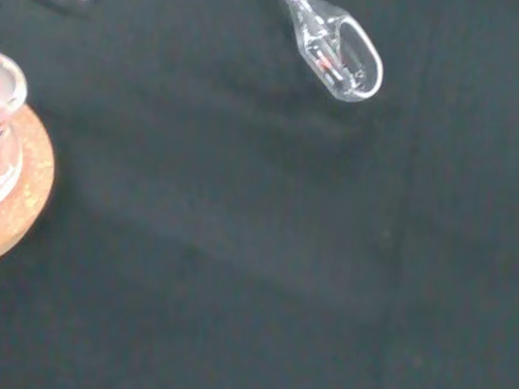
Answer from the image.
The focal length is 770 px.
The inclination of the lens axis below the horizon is 57°.
